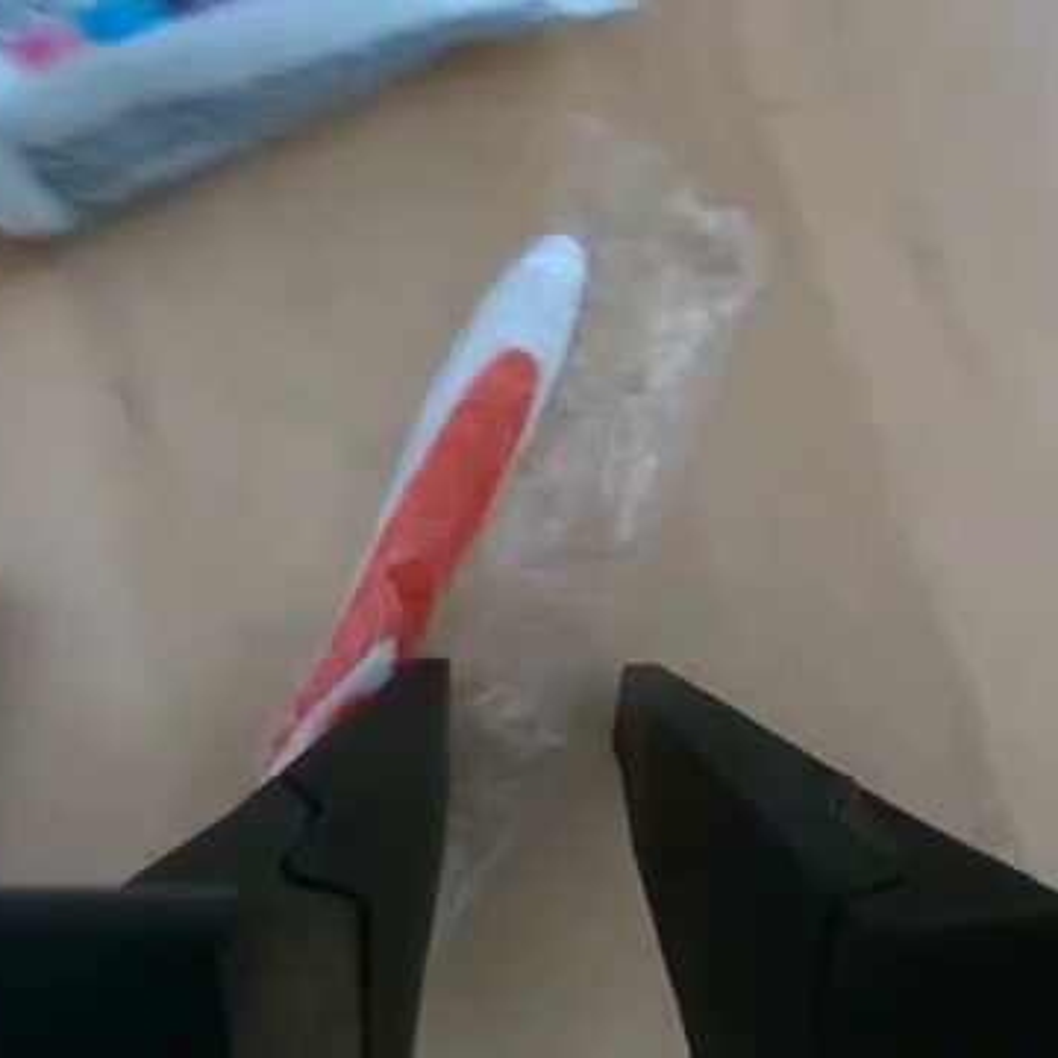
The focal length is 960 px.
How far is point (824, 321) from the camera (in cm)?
11.8
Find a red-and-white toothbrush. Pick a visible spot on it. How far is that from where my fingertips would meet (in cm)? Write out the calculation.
Where the fingertips would meet: pixel (558, 699), depth ~ 10.9 cm
Red-and-white toothbrush: pixel (448, 486), depth ~ 10.8 cm
Ahead = object depth - fingertip depth = 10.8 - 10.9 = -0.1 cm
Right of the fingertips ~ -1.3 cm
Down from the fingertips ~ -2.4 cm
Straight-line distance = sqrt(ahead**2 + right**2 + down**2) = sqrt((-0.1)**2 + (-1.3)**2 + (-2.4)**2) = 2.7 cm
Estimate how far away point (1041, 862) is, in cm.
10.9
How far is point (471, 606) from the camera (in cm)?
11.3
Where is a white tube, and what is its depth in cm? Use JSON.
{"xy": [124, 104], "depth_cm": 10.2}
